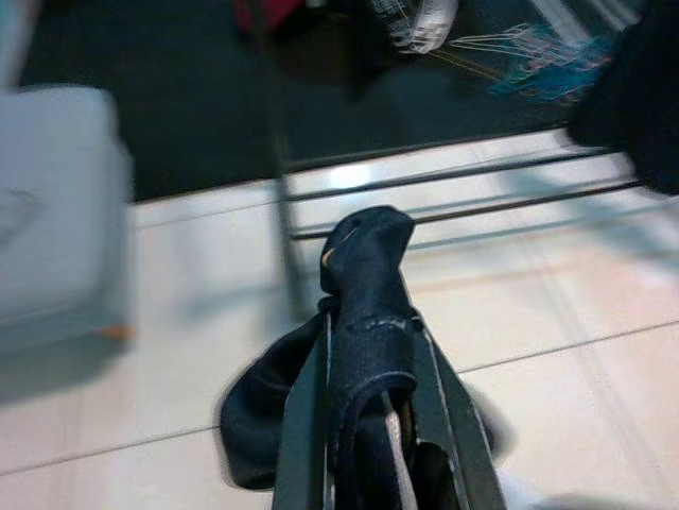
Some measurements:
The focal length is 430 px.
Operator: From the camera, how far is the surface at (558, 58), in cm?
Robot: I'd say 130.8 cm.
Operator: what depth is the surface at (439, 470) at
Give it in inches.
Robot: That's 2.5 in.
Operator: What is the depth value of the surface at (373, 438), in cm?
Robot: Looks like 7.1 cm.
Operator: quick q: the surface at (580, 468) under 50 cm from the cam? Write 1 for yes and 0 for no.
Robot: 0
